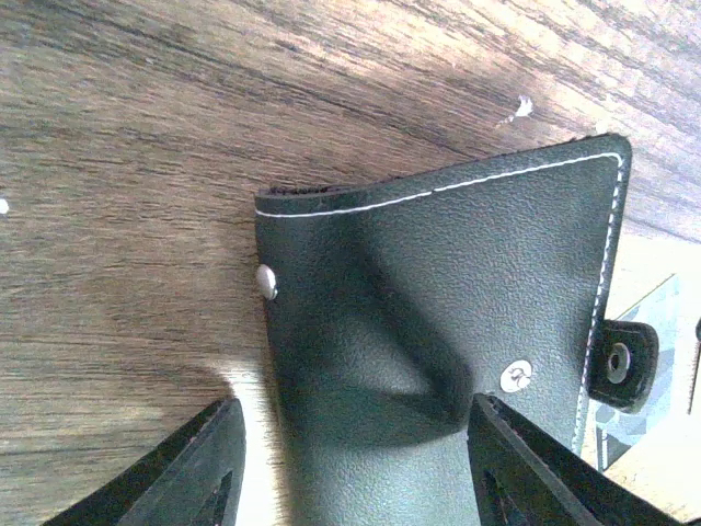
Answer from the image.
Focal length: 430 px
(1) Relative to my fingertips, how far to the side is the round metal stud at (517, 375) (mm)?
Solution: Right 38 mm.
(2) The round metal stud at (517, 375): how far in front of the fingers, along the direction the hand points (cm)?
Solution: About 0.9 cm.
